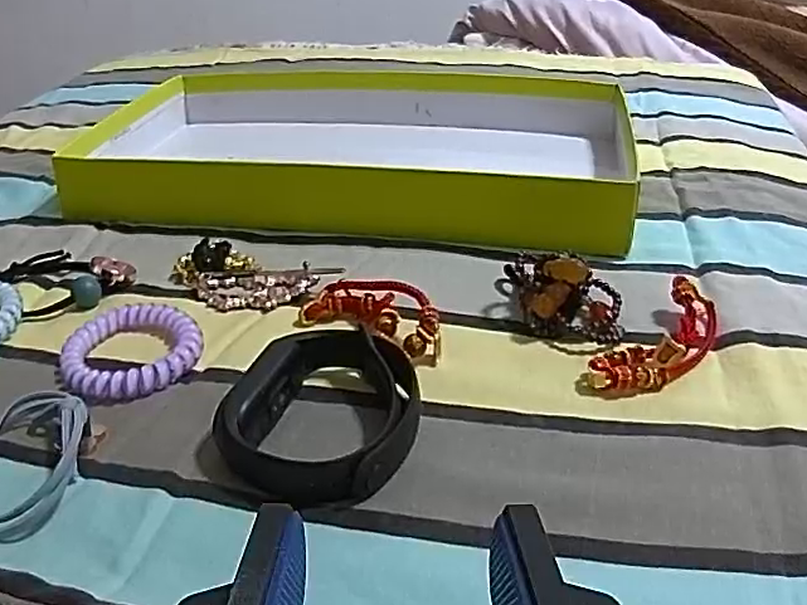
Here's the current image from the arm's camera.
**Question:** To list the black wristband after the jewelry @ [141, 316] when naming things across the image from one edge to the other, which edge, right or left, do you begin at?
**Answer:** left

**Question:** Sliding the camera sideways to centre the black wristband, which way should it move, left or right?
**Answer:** left

